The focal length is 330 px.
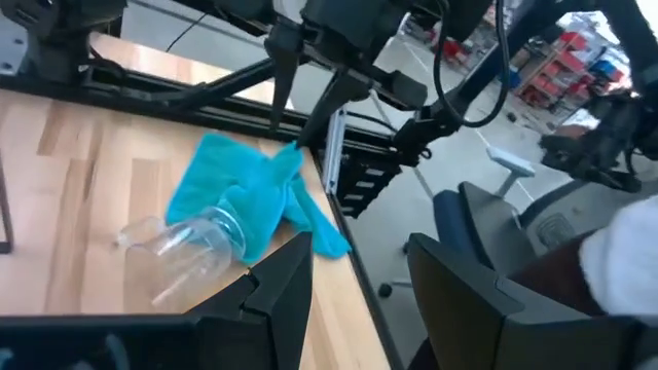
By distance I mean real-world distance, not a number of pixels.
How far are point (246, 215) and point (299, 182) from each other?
117mm

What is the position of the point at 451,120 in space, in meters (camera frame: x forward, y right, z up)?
(0.625, 0.226, 0.128)

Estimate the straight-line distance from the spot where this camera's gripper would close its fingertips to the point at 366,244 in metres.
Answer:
1.681

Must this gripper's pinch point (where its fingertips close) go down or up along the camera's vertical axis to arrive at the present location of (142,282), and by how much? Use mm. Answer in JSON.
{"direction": "down", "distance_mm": 71}

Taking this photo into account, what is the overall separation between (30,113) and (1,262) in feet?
0.616

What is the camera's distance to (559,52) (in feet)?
14.812

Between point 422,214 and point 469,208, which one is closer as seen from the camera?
point 469,208

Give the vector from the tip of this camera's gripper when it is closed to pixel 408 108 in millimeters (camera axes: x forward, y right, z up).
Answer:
(169, 54, 86)

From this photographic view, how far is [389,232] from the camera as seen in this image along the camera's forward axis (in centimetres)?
192.1

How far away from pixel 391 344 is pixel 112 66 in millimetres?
504

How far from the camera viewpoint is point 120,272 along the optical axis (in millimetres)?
313

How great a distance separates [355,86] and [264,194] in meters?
0.209

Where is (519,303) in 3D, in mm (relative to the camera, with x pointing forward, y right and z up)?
(61, 35, -21)

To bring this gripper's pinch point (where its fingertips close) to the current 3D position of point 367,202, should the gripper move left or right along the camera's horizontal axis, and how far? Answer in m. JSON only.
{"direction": "right", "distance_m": 0.074}

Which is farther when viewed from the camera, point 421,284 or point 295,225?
point 295,225

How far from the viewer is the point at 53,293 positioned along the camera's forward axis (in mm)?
278

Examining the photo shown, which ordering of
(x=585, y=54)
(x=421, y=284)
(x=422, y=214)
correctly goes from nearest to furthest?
(x=421, y=284) < (x=422, y=214) < (x=585, y=54)

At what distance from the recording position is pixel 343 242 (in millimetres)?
482

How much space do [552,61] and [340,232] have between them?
542.1 cm

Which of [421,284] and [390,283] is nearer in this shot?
[421,284]

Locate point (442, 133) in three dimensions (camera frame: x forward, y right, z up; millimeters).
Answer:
(655, 218, 109)

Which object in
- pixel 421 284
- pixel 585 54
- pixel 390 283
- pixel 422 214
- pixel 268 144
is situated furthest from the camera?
pixel 585 54

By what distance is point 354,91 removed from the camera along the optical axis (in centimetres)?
27.1

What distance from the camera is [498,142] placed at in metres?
3.966

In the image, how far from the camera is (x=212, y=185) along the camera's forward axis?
1.416 ft

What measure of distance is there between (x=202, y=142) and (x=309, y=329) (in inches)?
11.45

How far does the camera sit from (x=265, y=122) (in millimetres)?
557
